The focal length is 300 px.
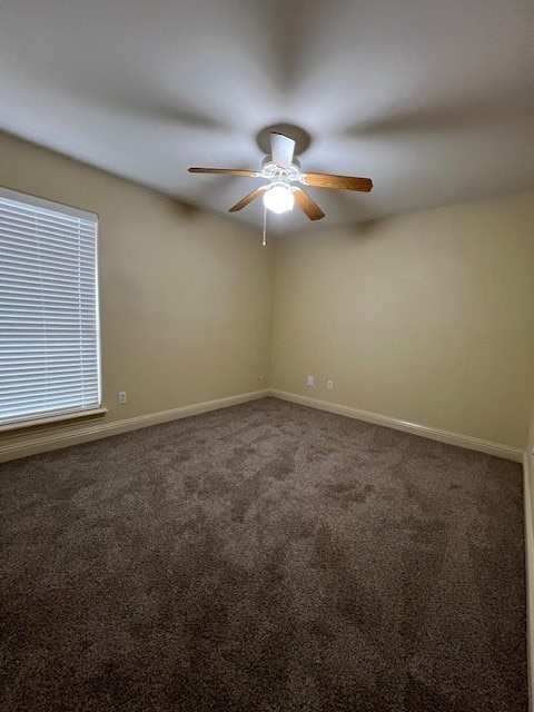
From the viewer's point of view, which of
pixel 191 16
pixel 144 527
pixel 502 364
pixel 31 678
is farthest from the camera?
pixel 502 364

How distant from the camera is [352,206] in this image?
3.00 metres

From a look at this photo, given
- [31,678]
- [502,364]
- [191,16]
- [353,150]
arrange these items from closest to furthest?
1. [31,678]
2. [191,16]
3. [353,150]
4. [502,364]

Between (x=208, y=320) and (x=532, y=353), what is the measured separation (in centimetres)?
321

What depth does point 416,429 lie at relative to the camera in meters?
3.21

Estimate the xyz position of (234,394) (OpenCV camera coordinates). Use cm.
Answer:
(-45, 52, 404)

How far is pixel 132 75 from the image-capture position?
150 cm

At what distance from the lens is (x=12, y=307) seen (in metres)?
2.23

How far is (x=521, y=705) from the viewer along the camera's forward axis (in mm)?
924

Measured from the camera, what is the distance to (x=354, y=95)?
1.55 metres

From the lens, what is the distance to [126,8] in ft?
3.87

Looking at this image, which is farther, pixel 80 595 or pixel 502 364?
pixel 502 364

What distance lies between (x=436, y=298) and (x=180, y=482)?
292cm

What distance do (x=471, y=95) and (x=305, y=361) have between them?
299 cm

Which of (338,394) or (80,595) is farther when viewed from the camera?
(338,394)

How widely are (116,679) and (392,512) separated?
5.18 ft

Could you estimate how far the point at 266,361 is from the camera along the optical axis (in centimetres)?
444

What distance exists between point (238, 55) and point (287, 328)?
3.10 m

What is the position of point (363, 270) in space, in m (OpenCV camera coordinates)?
(1.14, -1.01, 3.50)

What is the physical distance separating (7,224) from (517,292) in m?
4.15

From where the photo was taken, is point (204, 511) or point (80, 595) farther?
point (204, 511)

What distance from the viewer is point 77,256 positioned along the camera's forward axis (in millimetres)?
2514

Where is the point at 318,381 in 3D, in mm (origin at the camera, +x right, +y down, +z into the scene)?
(695, 336, 3982)
